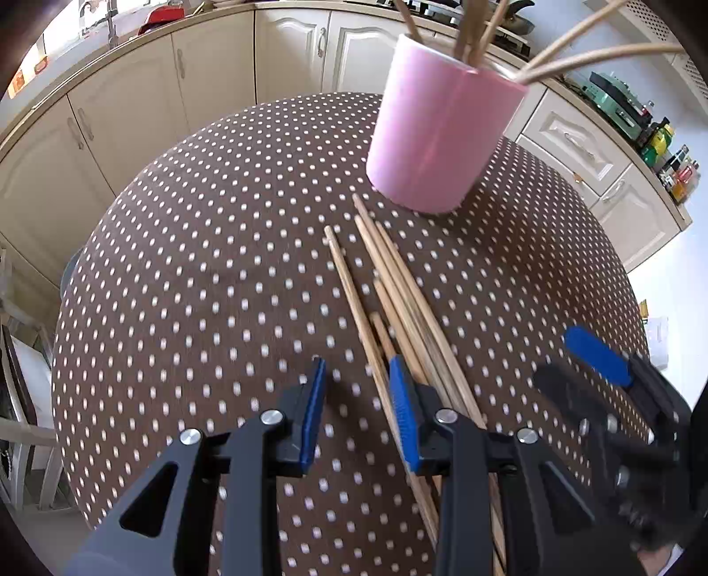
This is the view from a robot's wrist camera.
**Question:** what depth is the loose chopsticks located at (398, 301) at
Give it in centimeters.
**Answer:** 14.3 centimeters

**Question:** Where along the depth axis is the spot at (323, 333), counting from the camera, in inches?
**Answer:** 5.4 inches

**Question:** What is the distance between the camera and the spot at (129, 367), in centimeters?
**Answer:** 10.8 centimeters

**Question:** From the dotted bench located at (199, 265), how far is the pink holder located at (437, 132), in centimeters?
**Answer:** 15.2 centimeters

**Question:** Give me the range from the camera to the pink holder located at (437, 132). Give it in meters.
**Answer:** 0.121 meters

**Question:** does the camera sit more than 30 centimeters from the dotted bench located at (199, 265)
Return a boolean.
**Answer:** false

